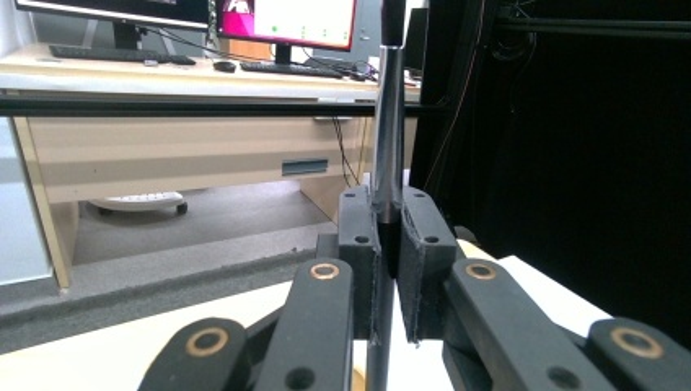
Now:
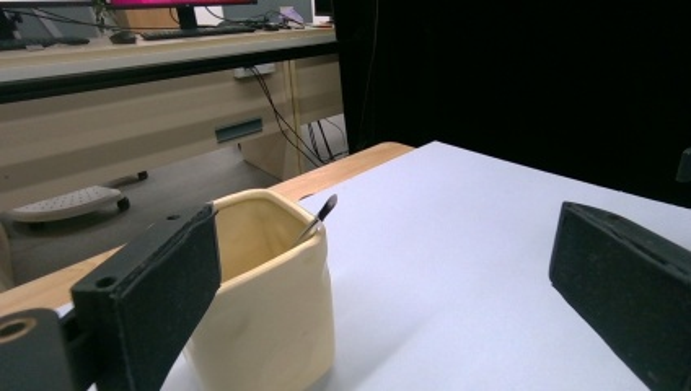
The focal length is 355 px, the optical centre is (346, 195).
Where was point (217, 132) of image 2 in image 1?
[284, 165]
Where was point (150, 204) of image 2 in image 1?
[205, 214]
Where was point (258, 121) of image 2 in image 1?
[324, 161]
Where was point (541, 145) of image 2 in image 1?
[617, 257]
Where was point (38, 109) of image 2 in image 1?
[138, 117]
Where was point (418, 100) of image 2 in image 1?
[487, 175]
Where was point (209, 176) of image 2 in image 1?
[264, 199]
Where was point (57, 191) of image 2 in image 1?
[132, 190]
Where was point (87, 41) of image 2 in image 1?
[193, 62]
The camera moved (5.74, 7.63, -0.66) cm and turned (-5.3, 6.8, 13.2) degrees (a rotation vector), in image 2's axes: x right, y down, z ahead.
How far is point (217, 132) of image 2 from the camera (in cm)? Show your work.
In image 1: (284, 165)
Lens distortion: small
Without the rotation = (284, 165) rotated by (5.3, -6.8, -13.2) degrees = (230, 151)
Disparity in y = 151 - 132 = 19 px
Pixels from centre = 151 - 195 = -44 px
Depth = (focal length · move down - pixels from centre · move ahead) / disparity = (355 · 7.63 - (-44) · (-0.66)) / 19 = (2708.65 - 29.04) / 19 = 2679.61 / 19 = 141.0 cm
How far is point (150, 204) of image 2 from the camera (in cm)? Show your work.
In image 1: (205, 214)
Lens distortion: small
Without the rotation = (205, 214) rotated by (5.3, -6.8, -13.2) degrees = (160, 220)
Disparity in y = 220 - 204 = 16 px
Pixels from centre = 220 - 195 = 25 px
Depth = (focal length · move down - pixels from centre · move ahead) / disparity = (355 · 7.63 - 25 · (-0.66)) / 16 = (2708.65 - (-16.5)) / 16 = 2725.15 / 16 = 170.3 cm
